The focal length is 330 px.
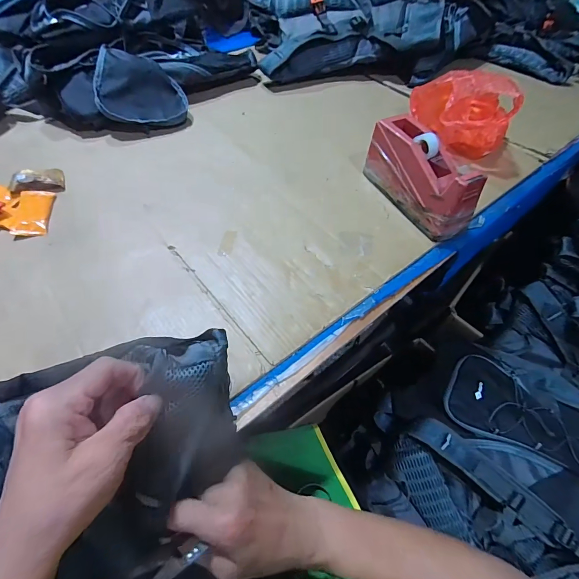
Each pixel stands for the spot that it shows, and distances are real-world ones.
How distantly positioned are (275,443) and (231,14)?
127.6cm

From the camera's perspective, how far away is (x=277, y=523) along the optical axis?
25.5 cm

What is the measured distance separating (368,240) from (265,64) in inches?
22.39

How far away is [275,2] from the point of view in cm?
84.7

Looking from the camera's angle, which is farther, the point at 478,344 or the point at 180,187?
the point at 478,344

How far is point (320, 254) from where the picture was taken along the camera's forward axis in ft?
1.677

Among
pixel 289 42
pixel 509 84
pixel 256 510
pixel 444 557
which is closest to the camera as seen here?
pixel 256 510

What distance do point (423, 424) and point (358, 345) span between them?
21.35 inches

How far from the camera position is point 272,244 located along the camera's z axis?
20.40 inches

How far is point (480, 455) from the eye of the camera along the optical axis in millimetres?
652

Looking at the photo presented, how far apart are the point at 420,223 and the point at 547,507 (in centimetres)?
57.3

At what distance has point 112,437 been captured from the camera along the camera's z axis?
7.53 inches

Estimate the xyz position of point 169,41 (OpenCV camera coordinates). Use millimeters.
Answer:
(-299, -620, 823)

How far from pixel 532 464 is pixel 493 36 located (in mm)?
1174

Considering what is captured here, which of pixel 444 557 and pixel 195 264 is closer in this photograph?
pixel 444 557

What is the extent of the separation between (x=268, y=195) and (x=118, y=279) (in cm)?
28.2

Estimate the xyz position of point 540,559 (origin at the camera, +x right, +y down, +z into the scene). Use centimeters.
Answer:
(46.1, 49.5, 62.6)

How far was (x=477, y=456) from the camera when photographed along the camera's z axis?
2.142 feet

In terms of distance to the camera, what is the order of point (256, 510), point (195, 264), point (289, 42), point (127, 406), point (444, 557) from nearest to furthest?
point (127, 406) < point (256, 510) < point (444, 557) < point (195, 264) < point (289, 42)

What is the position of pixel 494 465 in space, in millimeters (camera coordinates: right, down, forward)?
(391, 334, 645)

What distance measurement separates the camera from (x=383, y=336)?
1.212 m

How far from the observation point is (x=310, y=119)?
2.330 ft

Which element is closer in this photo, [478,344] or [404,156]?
[404,156]
